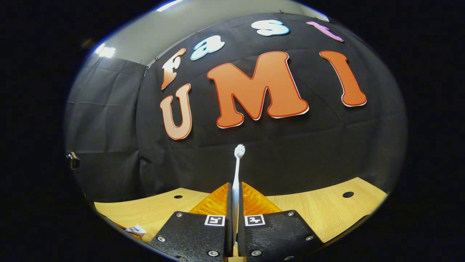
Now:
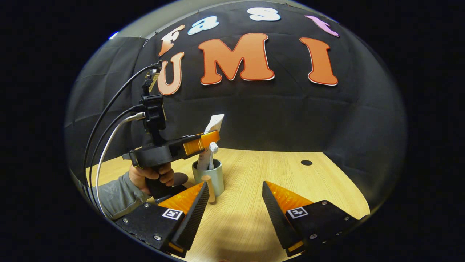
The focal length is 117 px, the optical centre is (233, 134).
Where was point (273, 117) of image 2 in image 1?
[312, 158]
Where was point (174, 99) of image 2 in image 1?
[186, 146]
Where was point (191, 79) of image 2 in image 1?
[204, 121]
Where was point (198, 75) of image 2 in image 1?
[213, 116]
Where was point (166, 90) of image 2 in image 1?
[175, 133]
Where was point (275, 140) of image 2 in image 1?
[314, 182]
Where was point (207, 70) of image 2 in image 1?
[223, 108]
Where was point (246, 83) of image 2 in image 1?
[276, 122]
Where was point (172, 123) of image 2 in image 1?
[188, 171]
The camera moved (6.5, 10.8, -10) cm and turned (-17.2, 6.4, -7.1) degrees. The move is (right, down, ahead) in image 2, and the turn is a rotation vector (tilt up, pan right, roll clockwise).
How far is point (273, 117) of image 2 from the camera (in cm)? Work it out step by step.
Same point in image 1: (312, 158)
Lens distortion: too large to triangulate
Estimated depth ≈ 50.4 cm
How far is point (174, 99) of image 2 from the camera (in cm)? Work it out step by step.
Same point in image 1: (186, 146)
Lens distortion: too large to triangulate
Estimated depth ≈ 63.4 cm
